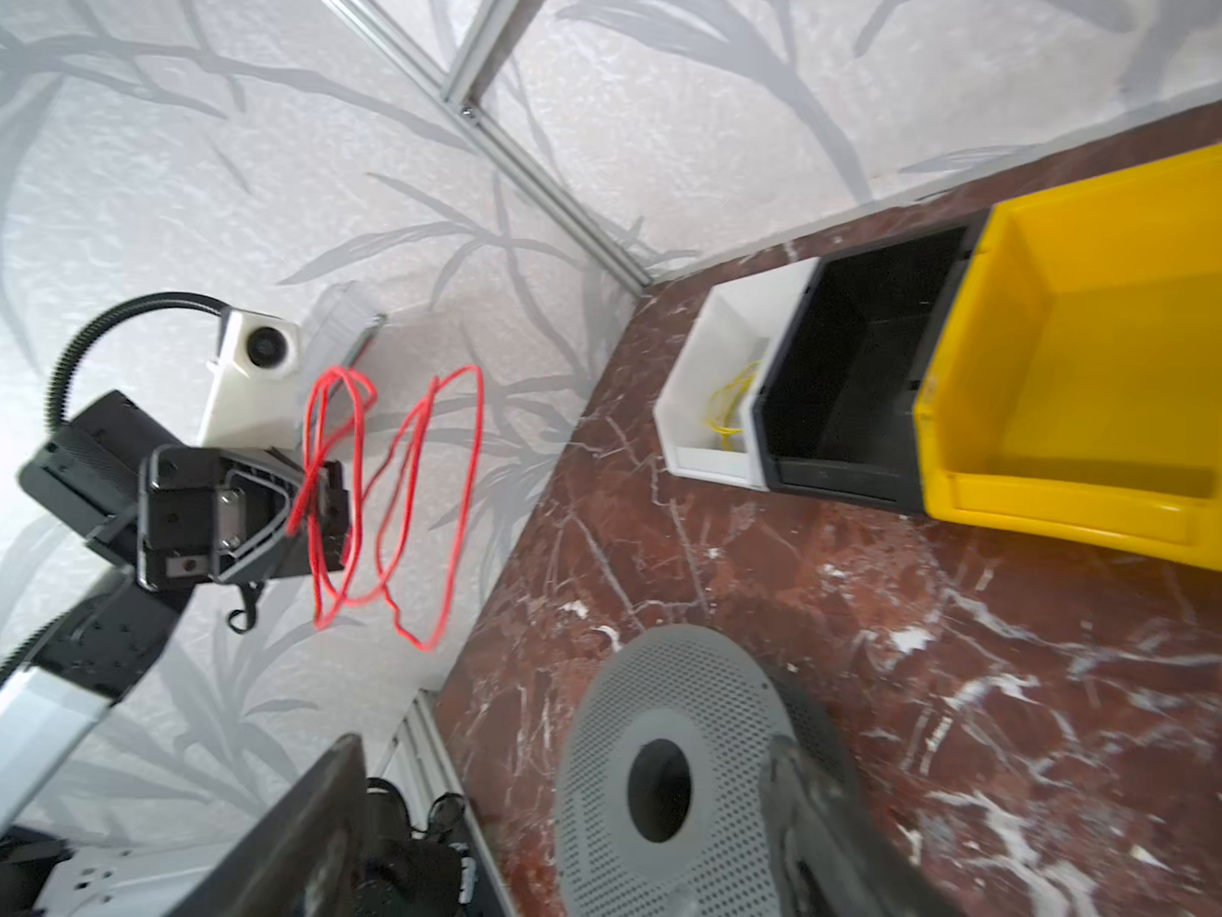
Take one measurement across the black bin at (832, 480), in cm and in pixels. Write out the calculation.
True size ≈ 18.1 cm
Edge pixels: (831, 496), (877, 246)
Size in the image = √((877 - 831)² + (496 - 246)²) = 254 px
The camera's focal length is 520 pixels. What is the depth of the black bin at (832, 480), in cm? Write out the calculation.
Depth = focal length × true size / size in the image = 520 × 18.1 / 254 = 37.1 cm
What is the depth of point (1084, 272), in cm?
31.8
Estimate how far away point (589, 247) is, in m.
0.854
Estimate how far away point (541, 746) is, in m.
0.534
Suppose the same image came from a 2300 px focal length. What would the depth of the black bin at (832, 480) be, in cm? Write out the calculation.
Depth = focal length × true size / size in the image = 2300 × 18.1 / 254 = 163.9 cm
